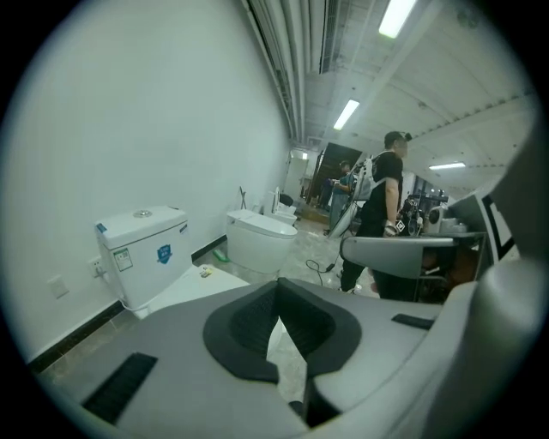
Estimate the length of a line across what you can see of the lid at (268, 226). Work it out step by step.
Physical span ≈ 63.5 cm
Endpoints: (228, 213), (294, 235)
Apparent span = √((294 - 228)² + (235 - 213)²) = 70 px
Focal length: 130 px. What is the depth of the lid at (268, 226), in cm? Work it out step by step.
Distance from the camera = focal length · physical span / apparent span = 130 · 63.5 / 70 = 117.9 cm
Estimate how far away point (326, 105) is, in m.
2.124
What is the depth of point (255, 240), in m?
1.103
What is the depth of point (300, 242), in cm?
212.5
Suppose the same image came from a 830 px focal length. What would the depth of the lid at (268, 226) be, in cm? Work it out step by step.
Distance from the camera = focal length · physical span / apparent span = 830 · 63.5 / 70 = 752.9 cm
